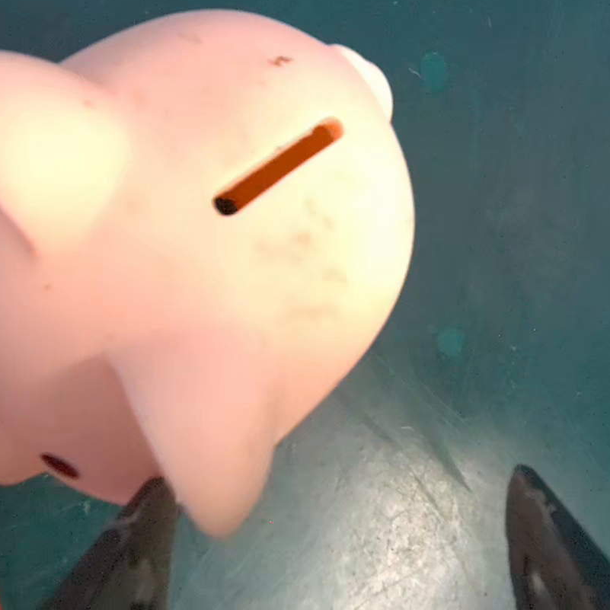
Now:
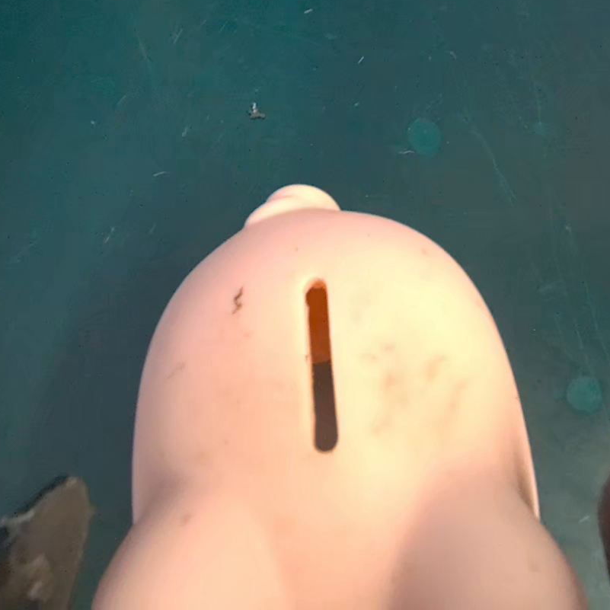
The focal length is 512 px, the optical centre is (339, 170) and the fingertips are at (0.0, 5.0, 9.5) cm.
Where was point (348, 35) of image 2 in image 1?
out of view
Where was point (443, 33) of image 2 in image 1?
out of view
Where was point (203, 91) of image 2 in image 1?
out of view
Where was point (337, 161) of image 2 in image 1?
[357, 39]
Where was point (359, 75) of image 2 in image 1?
out of view
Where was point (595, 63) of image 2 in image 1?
[580, 108]
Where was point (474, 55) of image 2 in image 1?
[504, 34]
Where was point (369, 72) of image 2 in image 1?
out of view
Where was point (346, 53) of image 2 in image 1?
out of view
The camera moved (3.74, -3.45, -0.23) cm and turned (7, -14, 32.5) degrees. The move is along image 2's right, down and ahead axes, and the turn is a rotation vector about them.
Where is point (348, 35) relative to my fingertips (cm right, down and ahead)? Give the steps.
In image 1: out of view, so can't triangulate
Depth by eye ≈ 25.8 cm
Right of the camera ≈ 0.4 cm
Down from the camera ≈ -6.4 cm
Offset = (right, down, depth) - fingertips = (0.4, -6.4, 25.8) - (0.0, 5.0, 9.5) = (0.4, -11.4, 16.3) cm
Would the fingertips close on that exact spot? no
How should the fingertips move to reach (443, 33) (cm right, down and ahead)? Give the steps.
In image 1: out of view, so can't triangulate
Depth by eye ≈ 25.5 cm
Right of the camera ≈ 5.2 cm
Down from the camera ≈ -6.4 cm
Offset = (right, down, depth) - fingertips = (5.2, -6.4, 25.5) - (0.0, 5.0, 9.5) = (5.2, -11.4, 16.0) cm
Would the fingertips close on that exact spot? no
